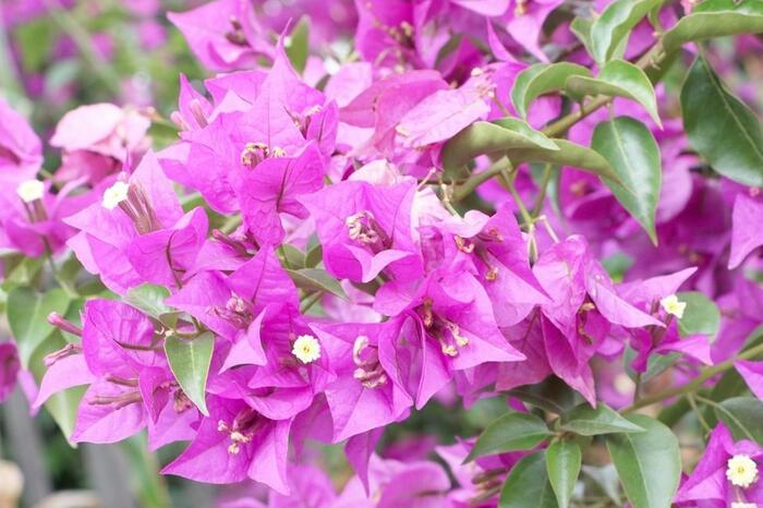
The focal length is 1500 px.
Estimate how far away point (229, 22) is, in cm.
63.1
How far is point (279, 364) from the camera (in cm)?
49.0
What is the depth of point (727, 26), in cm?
51.8
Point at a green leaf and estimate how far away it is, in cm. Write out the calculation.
Location: (632, 167)
Edges: (616, 118), (656, 242)
Span in pixels = √((656 - 616)² + (242 - 118)²) = 130 px
Physical span ≈ 4.8 cm
Distance = focal length · physical span / span in pixels = 1500 · 4.8 / 130 = 55.4 cm
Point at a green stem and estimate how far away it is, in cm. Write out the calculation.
Location: (560, 128)
Edges: (453, 200), (663, 53)
Span in pixels = √((663 - 453)² + (200 - 53)²) = 256 px
Physical span ≈ 9.4 cm
Distance = focal length · physical span / span in pixels = 1500 · 9.4 / 256 = 55.1 cm
